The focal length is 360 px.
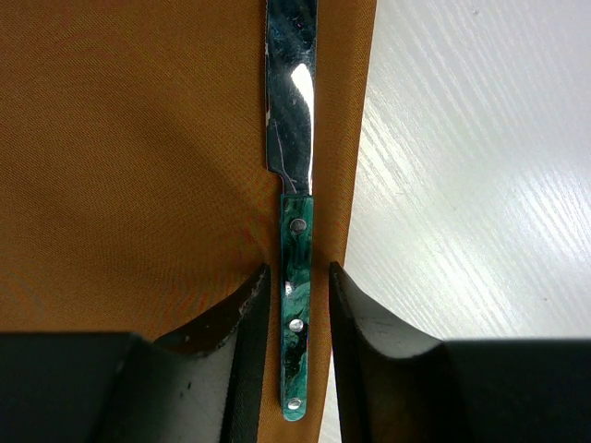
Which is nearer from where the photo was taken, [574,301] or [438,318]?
[438,318]

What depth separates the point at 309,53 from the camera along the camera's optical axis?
12.2 cm

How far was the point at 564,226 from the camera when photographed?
0.183 metres

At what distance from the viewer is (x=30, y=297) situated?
0.430 feet

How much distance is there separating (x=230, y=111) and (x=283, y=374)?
4.66 inches

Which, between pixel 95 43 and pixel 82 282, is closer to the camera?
pixel 95 43

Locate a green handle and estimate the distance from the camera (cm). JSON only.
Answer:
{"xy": [296, 268], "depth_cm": 14.9}

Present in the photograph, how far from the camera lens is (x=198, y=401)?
0.054 metres

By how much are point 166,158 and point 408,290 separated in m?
0.123

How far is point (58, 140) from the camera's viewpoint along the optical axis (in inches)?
4.53

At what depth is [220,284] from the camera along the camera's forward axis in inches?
5.78

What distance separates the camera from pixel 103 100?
4.49 inches

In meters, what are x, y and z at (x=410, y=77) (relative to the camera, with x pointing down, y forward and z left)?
(-0.055, 0.137, -0.042)

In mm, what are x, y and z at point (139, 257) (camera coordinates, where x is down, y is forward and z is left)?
(13, 135, 60)

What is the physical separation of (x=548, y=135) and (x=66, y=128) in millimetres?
193

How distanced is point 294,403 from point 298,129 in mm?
129

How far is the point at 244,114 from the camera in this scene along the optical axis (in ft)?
0.411

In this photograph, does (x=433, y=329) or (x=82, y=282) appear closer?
(x=82, y=282)
